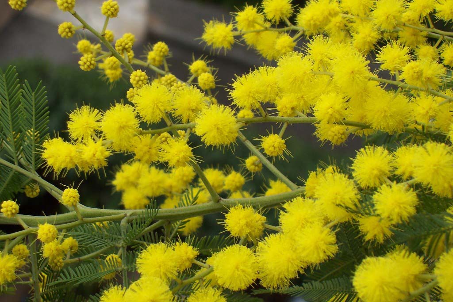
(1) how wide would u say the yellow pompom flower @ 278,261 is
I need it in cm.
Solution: 1.2 cm.
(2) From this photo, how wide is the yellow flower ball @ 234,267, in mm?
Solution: 12 mm.
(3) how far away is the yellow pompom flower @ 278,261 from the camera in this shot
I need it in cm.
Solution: 16.1 cm.
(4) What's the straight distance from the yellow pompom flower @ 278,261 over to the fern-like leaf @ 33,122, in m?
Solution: 0.078 m.
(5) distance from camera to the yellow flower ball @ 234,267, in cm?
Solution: 16.7 cm.
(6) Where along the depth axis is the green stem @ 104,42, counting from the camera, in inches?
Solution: 7.5 in.
